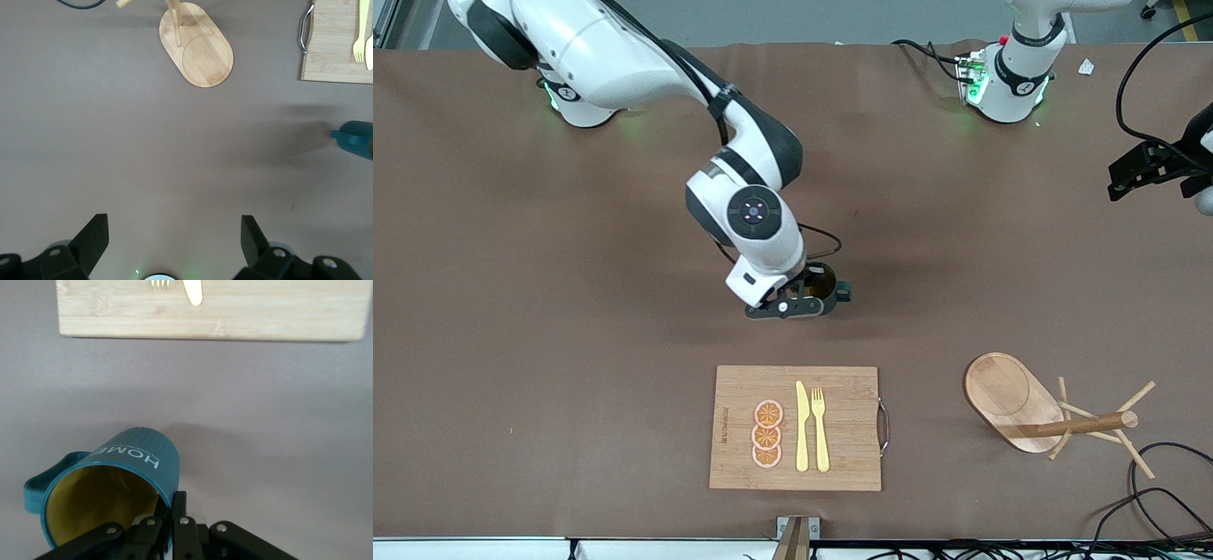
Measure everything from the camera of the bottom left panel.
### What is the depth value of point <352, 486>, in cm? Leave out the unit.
26.7

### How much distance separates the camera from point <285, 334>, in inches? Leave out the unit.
9.0

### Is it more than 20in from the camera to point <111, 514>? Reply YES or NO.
NO

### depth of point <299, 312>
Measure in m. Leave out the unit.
0.222

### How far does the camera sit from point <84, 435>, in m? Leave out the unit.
0.289

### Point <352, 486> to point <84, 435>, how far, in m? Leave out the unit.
0.336

